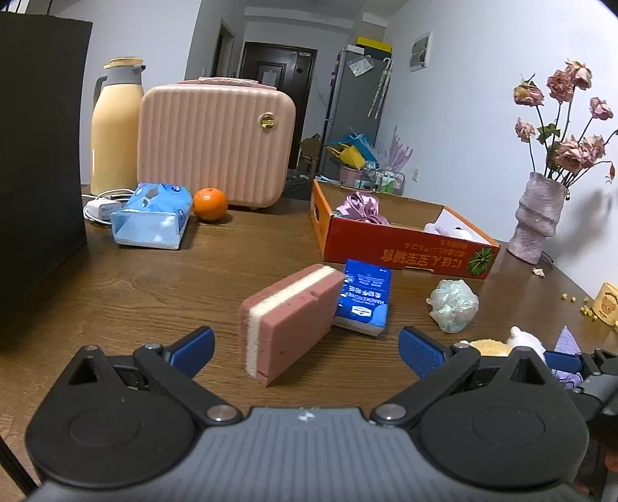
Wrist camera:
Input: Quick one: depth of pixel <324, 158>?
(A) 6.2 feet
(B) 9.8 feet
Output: B
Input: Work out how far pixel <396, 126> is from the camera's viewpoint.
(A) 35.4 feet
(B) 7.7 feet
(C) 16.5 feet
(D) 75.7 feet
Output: B
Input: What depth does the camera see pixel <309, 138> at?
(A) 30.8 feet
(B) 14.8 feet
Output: B
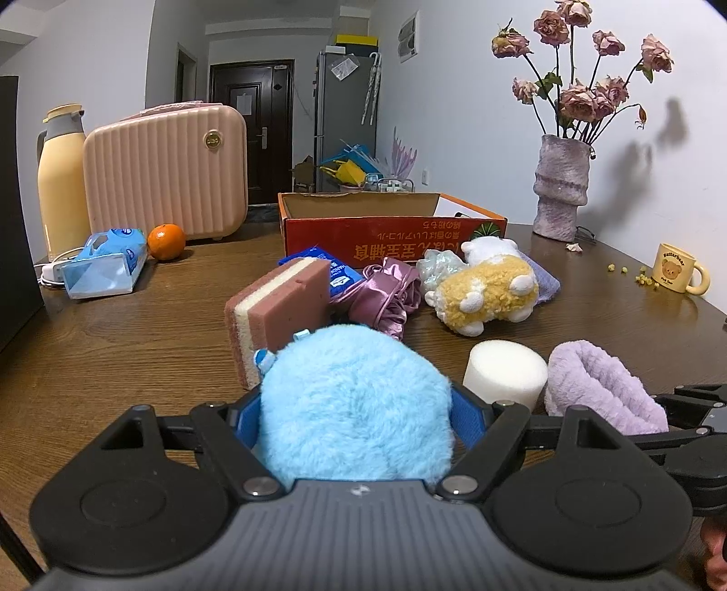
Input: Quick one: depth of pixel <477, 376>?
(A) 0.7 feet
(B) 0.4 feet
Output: A
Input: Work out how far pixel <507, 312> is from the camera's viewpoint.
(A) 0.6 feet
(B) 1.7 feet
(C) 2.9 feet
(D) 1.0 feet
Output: D
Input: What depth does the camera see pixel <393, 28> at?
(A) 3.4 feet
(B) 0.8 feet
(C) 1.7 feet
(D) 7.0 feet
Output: D
